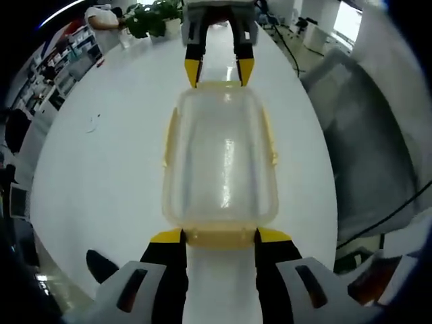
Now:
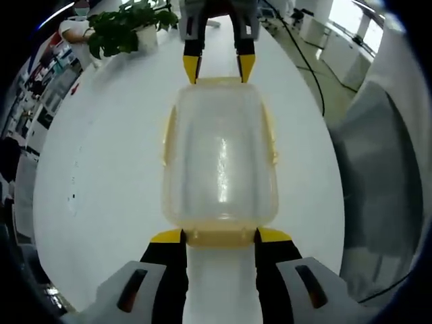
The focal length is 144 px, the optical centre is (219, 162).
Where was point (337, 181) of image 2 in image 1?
[309, 105]
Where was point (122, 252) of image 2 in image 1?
[134, 139]
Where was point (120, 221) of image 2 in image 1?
[142, 117]
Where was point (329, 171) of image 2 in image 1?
[300, 98]
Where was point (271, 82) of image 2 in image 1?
[259, 55]
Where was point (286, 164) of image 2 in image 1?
[265, 88]
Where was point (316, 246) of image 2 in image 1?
[299, 139]
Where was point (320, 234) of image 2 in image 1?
[300, 131]
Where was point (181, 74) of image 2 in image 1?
hidden
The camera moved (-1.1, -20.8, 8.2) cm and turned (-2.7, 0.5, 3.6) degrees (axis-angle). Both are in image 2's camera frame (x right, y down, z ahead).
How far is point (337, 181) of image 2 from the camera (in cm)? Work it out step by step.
Match in image 1: (309, 105)
Lens distortion: too large to triangulate
Estimated depth ≈ 20.2 cm
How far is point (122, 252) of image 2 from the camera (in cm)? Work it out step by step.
Match in image 1: (134, 139)
Lens distortion: too large to triangulate
Estimated depth ≈ 17.2 cm
